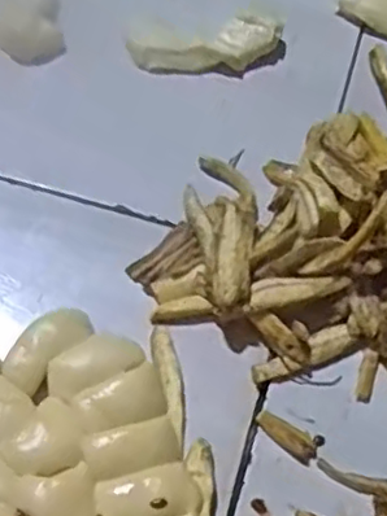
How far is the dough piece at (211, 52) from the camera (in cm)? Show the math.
Edges: (129, 57), (283, 28)
Physical span ≈ 11.1 cm
Apparent span = √((283 − 129)² + (57 − 28)²) = 157 px
Focal length ≈ 760 px
Distance = focal length × physical span / apparent span = 760 × 11.1 / 157 = 53.7 cm
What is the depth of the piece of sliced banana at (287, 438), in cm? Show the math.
Edges: (257, 417), (317, 456)
Physical span ≈ 4.0 cm
Apparent span = √((317 − 257)² + (456 − 417)²) = 72 px
Distance = focal length × physical span / apparent span = 760 × 4.0 / 72 = 42.2 cm
